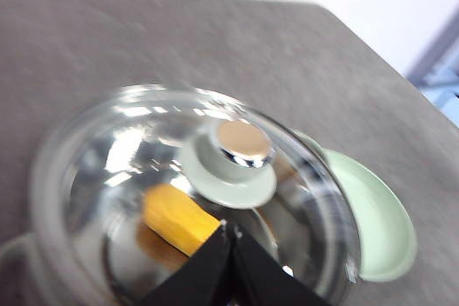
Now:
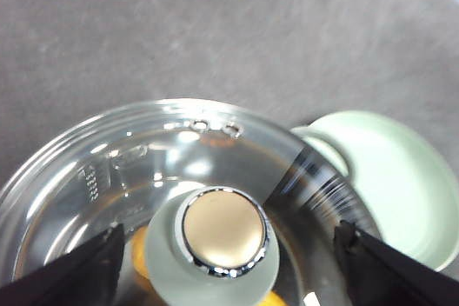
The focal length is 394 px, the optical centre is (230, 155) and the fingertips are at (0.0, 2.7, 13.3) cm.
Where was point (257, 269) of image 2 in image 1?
[256, 182]
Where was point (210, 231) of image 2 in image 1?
[233, 141]
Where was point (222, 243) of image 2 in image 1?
[241, 147]
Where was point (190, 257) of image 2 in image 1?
[221, 150]
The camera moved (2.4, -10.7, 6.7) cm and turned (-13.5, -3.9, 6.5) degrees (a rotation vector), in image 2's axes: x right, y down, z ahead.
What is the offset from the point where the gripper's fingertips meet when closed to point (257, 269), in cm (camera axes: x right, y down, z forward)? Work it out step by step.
In image 1: (256, 182)
Lens distortion: small
With the camera's turn undone = (256, 182) rotated by (13.5, 3.9, -6.5) degrees = (281, 84)
Shift in y = 84 - 269 = -185 px
Pixels from centre = 84 - 155 = -71 px
Depth = (focal length * move down - pixels from centre * move ahead) / shift = (394 * (-10.7) - (-71) * 6.7) / (-185) = (-4215.8 - (-475.7)) / (-185) = -3740.1 / (-185) = 20.2 cm
Right of the camera = (x - centre x) * depth / focal length = (257 - 230) * 20.2 / 394 = 1.4 cm
Down from the camera = (y - centre y) * depth / focal length = (269 - 155) * 20.2 / 394 = 5.8 cm
Offset = (right, down, depth) - fingertips = (1.4, 5.8, 20.2) - (0.0, 2.7, 13.3) = (1.4, 3.1, 6.9) cm
Between the fingers? no
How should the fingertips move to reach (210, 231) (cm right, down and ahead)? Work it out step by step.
In image 1: (233, 141)
Lens distortion: small
With the camera's turn undone = (233, 141) rotated by (13.5, 3.9, -6.5) degrees = (253, 44)
Shift in y = 44 - 231 = -187 px
Pixels from centre = 44 - 155 = -111 px
Depth = (focal length * move down - pixels from centre * move ahead) / shift = (394 * (-10.7) - (-111) * 6.7) / (-187) = (-4215.8 - (-743.7)) / (-187) = -3472.1 / (-187) = 18.6 cm
Right of the camera = (x - centre x) * depth / focal length = (210 - 230) * 18.6 / 394 = -0.9 cm
Down from the camera = (y - centre y) * depth / focal length = (231 - 155) * 18.6 / 394 = 3.6 cm
Offset = (right, down, depth) - fingertips = (-0.9, 3.6, 18.6) - (0.0, 2.7, 13.3) = (-0.9, 0.9, 5.3) cm
Between the fingers? no
